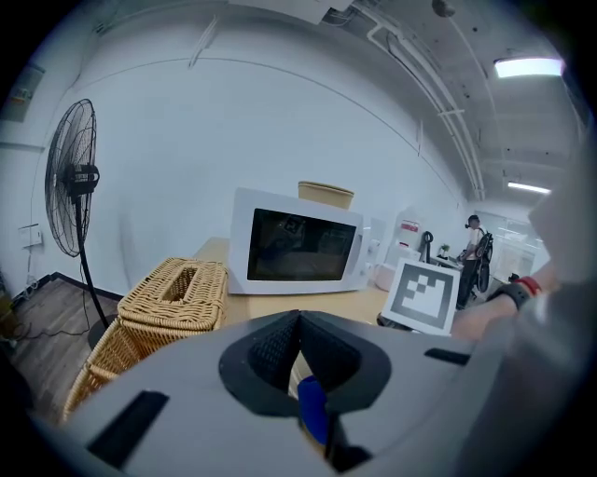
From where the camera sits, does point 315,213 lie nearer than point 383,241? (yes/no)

yes

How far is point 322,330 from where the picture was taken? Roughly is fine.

77 mm

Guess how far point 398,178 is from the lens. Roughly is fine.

1400 mm

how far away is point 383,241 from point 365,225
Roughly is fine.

1407 mm

